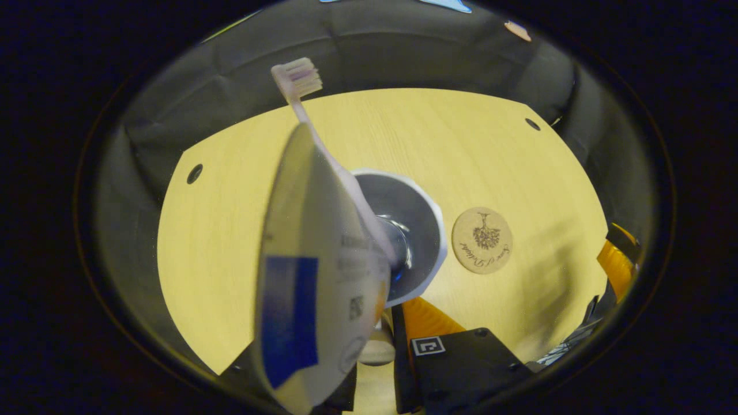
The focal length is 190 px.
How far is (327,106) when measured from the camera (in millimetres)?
297

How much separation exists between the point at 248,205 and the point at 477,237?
0.301 m

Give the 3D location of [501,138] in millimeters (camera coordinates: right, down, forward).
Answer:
(250, -158, 254)

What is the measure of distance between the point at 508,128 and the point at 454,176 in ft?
0.776

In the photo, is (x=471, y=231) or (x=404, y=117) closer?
(x=471, y=231)

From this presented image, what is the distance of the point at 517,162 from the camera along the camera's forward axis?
233 millimetres

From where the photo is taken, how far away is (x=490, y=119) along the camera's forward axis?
27.6 centimetres

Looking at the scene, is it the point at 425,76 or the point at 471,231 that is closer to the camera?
the point at 471,231

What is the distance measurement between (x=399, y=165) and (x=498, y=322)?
0.879ft

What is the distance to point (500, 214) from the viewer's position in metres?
0.199

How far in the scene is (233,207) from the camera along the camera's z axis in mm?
220

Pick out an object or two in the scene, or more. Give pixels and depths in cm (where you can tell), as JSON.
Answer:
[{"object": "round cork coaster", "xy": [482, 239], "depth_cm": 18.8}, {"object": "white cup", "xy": [429, 230]}, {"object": "pink toothbrush", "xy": [297, 81]}]

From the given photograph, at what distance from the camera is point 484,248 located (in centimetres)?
18.4

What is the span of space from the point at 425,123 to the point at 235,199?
0.333 metres

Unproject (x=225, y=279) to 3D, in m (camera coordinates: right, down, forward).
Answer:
(-0.197, 0.105, 0.180)

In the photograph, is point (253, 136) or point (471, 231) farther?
point (253, 136)

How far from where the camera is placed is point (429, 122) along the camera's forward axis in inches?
10.53

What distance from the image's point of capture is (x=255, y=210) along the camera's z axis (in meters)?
0.214
